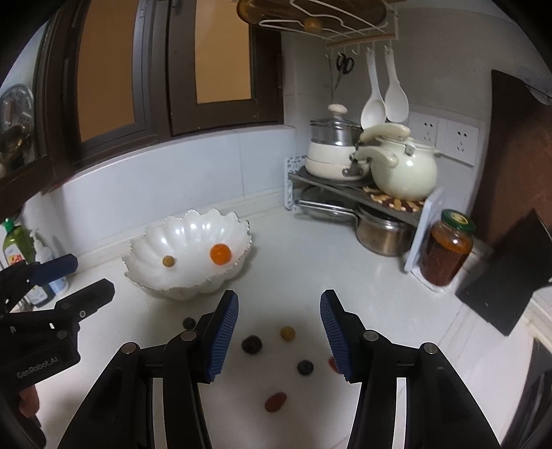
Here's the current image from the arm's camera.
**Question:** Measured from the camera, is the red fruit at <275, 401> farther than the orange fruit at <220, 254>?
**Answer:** Nope.

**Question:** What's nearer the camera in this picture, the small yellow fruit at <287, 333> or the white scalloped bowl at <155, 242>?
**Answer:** The small yellow fruit.

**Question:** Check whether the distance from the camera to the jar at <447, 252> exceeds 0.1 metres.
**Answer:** Yep.

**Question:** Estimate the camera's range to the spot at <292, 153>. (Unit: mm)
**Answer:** Roughly 633 millimetres.

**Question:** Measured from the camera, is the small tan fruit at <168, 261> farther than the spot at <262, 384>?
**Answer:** Yep.

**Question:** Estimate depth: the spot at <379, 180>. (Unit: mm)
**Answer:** Roughly 414 millimetres.

